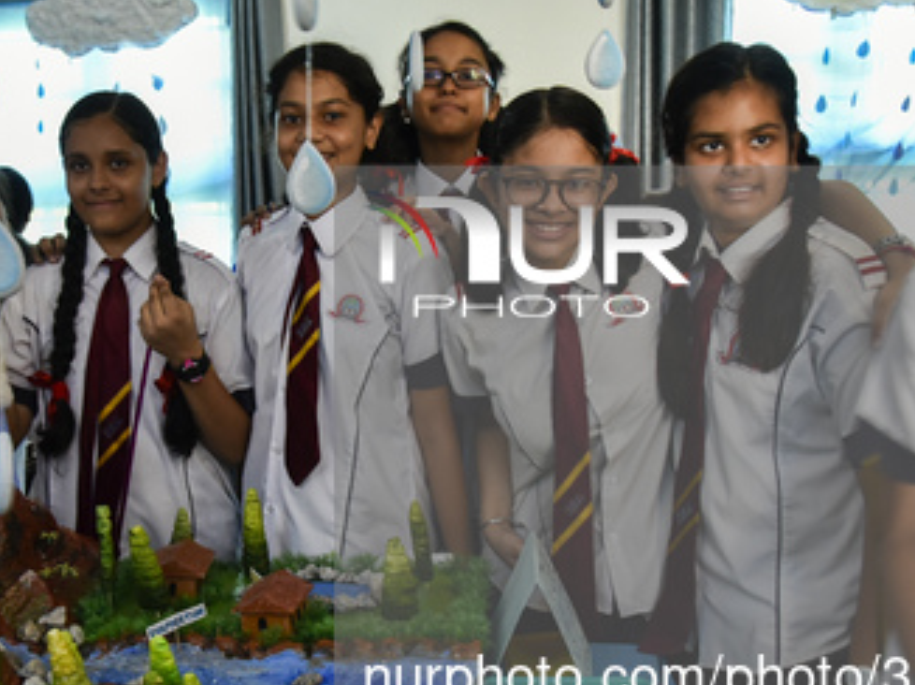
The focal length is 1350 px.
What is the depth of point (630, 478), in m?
1.719
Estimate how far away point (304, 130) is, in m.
2.183
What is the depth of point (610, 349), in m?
1.732
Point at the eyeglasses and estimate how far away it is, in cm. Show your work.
Pixel: (543, 183)
Edges: (503, 186), (599, 192)
Span in pixels = √((599 - 503)² + (192 - 186)²) = 96 px
Actual span ≈ 12.8 cm
Depth = focal length × actual span / span in pixels = 1350 × 12.8 / 96 = 180.0 cm
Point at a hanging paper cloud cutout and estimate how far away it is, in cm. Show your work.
Pixel: (105, 9)
Edges: (26, 12), (195, 9)
Span in pixels = √((195 - 26)² + (12 - 9)²) = 169 px
Actual span ≈ 28.0 cm
Depth = focal length × actual span / span in pixels = 1350 × 28.0 / 169 = 223.7 cm
